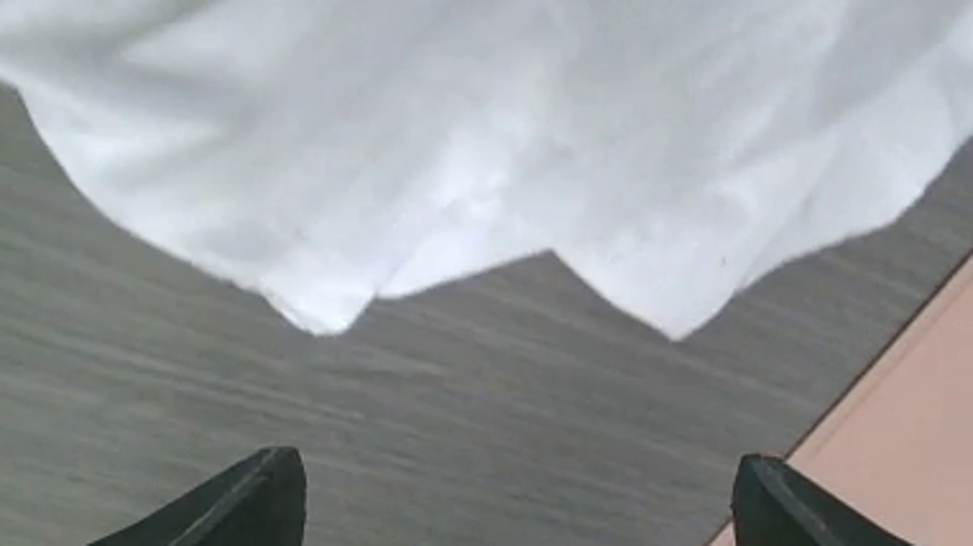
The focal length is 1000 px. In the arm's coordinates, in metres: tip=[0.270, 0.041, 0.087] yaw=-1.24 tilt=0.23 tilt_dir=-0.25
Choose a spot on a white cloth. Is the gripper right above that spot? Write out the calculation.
White cloth: at (366, 16)
Spot straight below the gripper: (478, 243)
Gap right in the image ≈ -0.018 m
Gap up in the image ≈ 0.047 m
Image right, in the arm's axes = (cos(yaw), sin(yaw)) = (cos(-1.24), sin(-1.24)) = (0.325, -0.946)
Image up, in the arm's axes = (-sin(yaw), cos(yaw)) = (0.946, 0.325)
Move = gap right × image right + gap up × image up = -0.018 × (0.325, -0.946) + 0.047 × (0.946, 0.325) = (0.039, 0.032) m
New position = tip + move = (0.270, 0.041) + (0.039, 0.032) = (0.309, 0.073) m
Distance to move = √(0.039² + 0.032²) = 0.050 m
Lined up (within 0.02 m)? 0.050 ≥ 0.02, so no
